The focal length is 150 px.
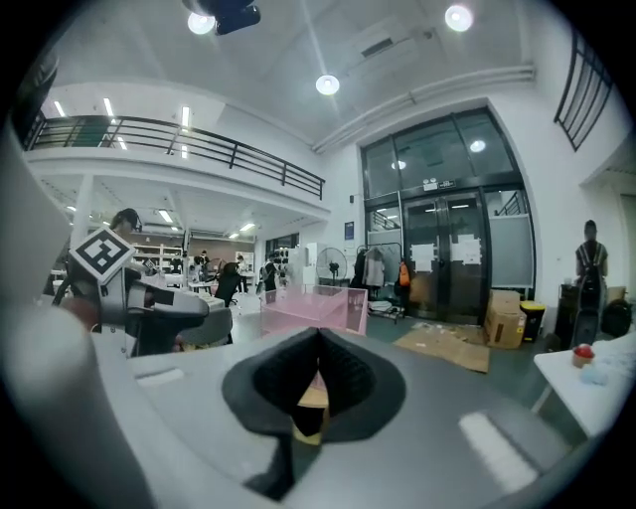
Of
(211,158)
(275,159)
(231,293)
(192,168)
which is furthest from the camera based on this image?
(275,159)

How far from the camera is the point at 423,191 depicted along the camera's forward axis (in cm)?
251.9

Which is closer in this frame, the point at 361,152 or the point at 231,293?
the point at 231,293

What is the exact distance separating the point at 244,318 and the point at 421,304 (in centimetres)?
366.9

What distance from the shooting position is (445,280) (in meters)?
2.260

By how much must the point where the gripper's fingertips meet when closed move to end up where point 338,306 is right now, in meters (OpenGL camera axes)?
(0.073, -0.130, -0.406)

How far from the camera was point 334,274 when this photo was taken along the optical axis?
9.743 ft

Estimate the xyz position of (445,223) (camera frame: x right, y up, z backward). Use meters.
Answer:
(2.350, 0.594, -2.288)

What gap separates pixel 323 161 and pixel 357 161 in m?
1.366

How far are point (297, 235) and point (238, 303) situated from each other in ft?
10.279

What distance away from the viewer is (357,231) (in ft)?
11.118

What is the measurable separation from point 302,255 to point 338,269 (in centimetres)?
138.8

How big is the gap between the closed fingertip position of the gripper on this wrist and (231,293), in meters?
1.743

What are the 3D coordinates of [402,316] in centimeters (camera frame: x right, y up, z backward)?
(168.2, -124.9, -268.6)

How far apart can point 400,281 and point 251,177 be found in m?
3.437

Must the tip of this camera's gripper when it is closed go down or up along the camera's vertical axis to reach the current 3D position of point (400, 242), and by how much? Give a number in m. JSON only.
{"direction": "up", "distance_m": 0.321}

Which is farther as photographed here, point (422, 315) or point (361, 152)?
point (361, 152)

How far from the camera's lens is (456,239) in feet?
7.040

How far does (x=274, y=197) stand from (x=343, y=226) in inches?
69.74

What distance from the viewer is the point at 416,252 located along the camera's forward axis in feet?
8.836

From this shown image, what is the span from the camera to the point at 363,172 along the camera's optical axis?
3.638 meters

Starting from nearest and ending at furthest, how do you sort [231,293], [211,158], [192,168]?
1. [231,293]
2. [192,168]
3. [211,158]

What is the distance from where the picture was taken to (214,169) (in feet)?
6.945

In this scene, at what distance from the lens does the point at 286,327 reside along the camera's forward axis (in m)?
0.415

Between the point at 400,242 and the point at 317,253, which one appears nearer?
the point at 400,242

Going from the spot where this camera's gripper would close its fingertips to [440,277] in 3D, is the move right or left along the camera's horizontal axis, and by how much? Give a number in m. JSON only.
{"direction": "right", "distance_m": 2.256}

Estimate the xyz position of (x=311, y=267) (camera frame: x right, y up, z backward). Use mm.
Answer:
(-209, -330, -3783)
